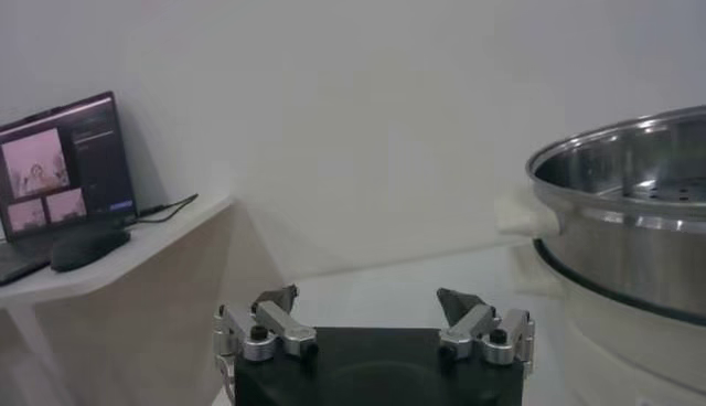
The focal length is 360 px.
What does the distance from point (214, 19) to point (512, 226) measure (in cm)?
64.7

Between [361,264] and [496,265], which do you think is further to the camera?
[361,264]

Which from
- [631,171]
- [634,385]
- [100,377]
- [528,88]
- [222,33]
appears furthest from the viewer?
[100,377]

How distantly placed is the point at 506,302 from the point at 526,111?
321mm

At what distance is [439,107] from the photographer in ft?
2.08

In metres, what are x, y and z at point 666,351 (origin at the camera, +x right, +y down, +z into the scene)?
(0.201, 0.094, 0.231)

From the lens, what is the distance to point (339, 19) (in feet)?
2.06

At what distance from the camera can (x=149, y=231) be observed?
1.983 ft

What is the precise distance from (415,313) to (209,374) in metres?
0.62

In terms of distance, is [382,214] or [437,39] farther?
[382,214]

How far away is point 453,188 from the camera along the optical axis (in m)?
0.67

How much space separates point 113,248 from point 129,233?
0.05 metres

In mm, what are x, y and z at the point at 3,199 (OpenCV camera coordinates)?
(-785, -12, 804)

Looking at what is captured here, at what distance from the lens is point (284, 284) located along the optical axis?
780mm

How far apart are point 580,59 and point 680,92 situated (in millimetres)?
155

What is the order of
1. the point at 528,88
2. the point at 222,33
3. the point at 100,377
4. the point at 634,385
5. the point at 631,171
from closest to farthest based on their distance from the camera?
1. the point at 634,385
2. the point at 631,171
3. the point at 528,88
4. the point at 222,33
5. the point at 100,377

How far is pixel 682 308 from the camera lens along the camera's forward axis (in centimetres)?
21.3

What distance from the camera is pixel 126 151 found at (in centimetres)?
72.5

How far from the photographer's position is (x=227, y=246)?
78.3cm

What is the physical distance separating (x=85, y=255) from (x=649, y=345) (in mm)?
612

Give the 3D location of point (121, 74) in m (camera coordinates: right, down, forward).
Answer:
(-0.471, -0.263, 0.727)

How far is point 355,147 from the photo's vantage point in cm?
67.9

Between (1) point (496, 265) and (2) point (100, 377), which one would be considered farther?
(2) point (100, 377)
